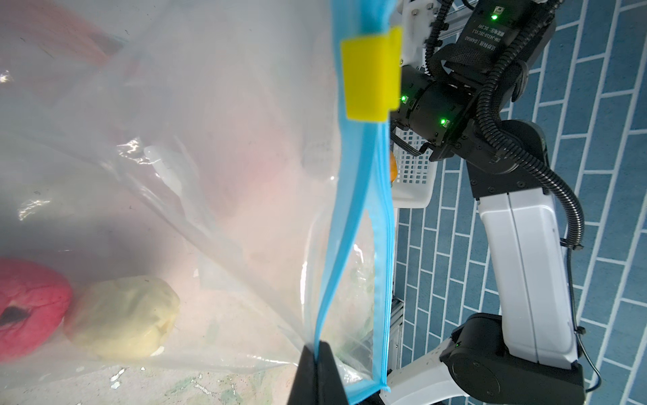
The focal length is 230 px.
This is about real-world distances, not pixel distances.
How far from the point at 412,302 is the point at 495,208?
0.606 meters

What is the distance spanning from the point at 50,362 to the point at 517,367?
1.504 feet

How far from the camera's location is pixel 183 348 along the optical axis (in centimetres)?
29.2

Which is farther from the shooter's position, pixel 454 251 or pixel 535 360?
pixel 454 251

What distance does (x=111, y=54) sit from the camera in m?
0.208

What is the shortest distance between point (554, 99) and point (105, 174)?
2.440 feet

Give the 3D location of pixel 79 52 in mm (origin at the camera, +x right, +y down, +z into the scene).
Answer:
(-201, -136, 195)

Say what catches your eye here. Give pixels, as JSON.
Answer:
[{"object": "light blue zipper", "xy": [353, 210]}, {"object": "clear zip-top bag", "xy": [210, 140]}]

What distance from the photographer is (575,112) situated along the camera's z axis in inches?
17.30

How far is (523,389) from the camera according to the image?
0.235 metres

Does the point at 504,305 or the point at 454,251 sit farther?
the point at 454,251

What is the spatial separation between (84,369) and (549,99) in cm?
83.1

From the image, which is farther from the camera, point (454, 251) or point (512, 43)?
point (454, 251)

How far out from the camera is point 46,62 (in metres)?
0.184

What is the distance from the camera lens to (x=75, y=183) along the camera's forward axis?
203mm

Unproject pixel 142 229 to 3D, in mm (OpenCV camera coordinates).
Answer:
(-182, 7, 240)

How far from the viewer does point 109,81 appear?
0.689 ft

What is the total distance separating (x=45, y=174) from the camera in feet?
0.625
